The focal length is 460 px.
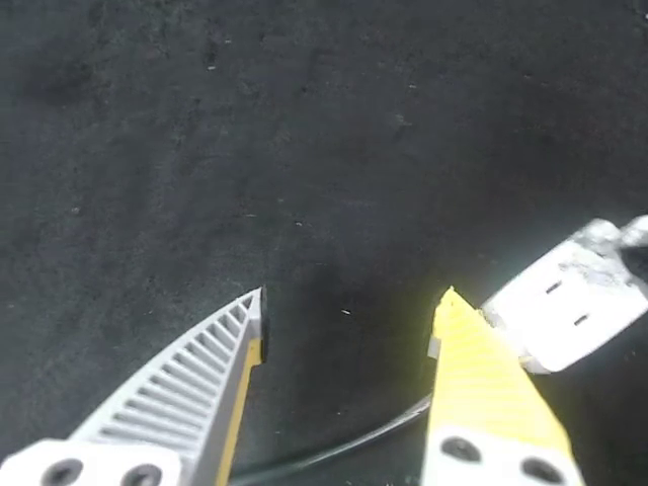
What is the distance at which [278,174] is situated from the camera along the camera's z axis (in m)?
0.155

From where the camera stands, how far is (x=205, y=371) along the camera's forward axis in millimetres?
94

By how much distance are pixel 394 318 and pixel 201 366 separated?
7.6cm

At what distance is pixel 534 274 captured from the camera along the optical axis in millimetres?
147

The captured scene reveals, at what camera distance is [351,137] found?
158 mm

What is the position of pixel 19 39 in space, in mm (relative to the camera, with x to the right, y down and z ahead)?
(-98, -66, 154)

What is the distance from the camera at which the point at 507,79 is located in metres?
0.164

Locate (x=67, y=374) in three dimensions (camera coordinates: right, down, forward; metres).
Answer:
(-0.077, 0.043, 0.145)

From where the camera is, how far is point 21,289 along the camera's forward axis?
0.147m

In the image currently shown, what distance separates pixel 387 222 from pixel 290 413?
0.229 feet

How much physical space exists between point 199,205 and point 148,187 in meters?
0.018

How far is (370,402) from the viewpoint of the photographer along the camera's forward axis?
15.0cm

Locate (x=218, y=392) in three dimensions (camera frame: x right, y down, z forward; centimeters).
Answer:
(-1.8, 3.0, 8.9)

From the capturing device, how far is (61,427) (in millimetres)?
143

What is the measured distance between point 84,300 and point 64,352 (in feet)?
0.057

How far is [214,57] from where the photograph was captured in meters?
0.158

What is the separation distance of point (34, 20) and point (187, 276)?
3.97 inches

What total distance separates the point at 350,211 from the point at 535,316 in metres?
0.067
